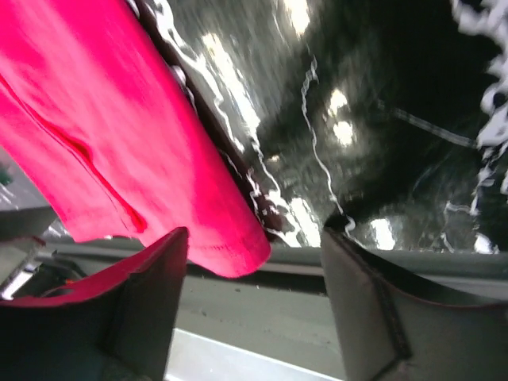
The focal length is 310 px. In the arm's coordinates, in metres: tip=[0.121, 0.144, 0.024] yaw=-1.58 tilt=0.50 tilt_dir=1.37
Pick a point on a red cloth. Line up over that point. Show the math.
Red cloth: pixel (99, 125)
Where the gripper would land: (268, 212)
Gap right in the picture ≈ -0.087 m
Gap up in the picture ≈ 0.034 m
Picture right, in the arm's axes = (cos(yaw), sin(yaw)) = (cos(-1.58), sin(-1.58)) = (-0.009, -1.000)
Picture up, in the arm's axes = (-sin(yaw), cos(yaw)) = (1.000, -0.009)
Move = gap right × picture right + gap up × picture up = -0.087 × (-0.009, -1.000) + 0.034 × (1.000, -0.009) = (0.035, 0.087) m
New position = tip + move = (0.121, 0.144) + (0.035, 0.087) = (0.156, 0.231) m
Length of the move = √(0.035² + 0.087²) = 0.094 m
Already lined up (within 0.02 m)? 0.094 ≥ 0.02, so no
